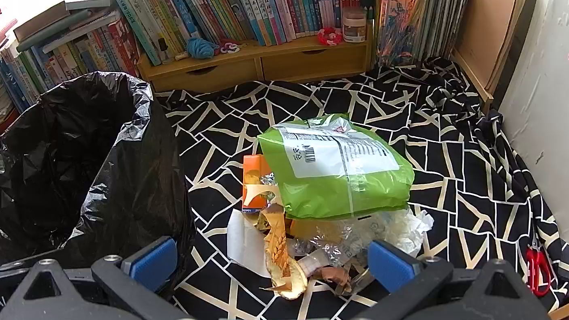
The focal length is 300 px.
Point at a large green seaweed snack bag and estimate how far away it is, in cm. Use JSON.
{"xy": [333, 169], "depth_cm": 33.7}
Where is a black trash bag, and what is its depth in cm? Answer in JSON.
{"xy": [86, 175], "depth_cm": 41.0}
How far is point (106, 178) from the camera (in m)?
0.193
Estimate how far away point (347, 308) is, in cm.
34.4
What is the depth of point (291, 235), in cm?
38.8
